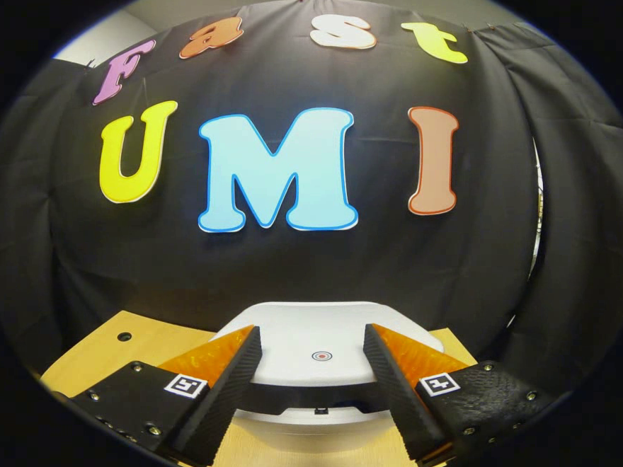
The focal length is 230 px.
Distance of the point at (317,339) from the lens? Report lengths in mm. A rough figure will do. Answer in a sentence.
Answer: Along the camera's viewing axis, the point at (317,339) is 180mm out.
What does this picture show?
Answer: It shows a gripper in front of a white object on a wooden table, with colourful letters reading 'Fast UMI' on a black cloth behind it.
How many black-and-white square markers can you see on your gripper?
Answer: Two.
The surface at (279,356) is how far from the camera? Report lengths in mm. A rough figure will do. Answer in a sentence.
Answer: From the viewpoint of this photo, the surface at (279,356) is 146mm away.
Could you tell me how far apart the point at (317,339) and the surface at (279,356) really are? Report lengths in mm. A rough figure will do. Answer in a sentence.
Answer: Measured in 3D, the distance from the point at (317,339) to the surface at (279,356) is 45mm.
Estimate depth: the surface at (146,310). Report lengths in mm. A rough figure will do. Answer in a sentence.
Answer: The depth of the surface at (146,310) is 526mm.
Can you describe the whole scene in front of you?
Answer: My two gripper fingers, black with orange parts, reach in from the bottom of a wide-angle view, with a smooth white object on a light wooden table between and beyond them. Behind the table hangs a black cloth backdrop with large colourful letters on it, spelling 'Fast' above 'UMI'.
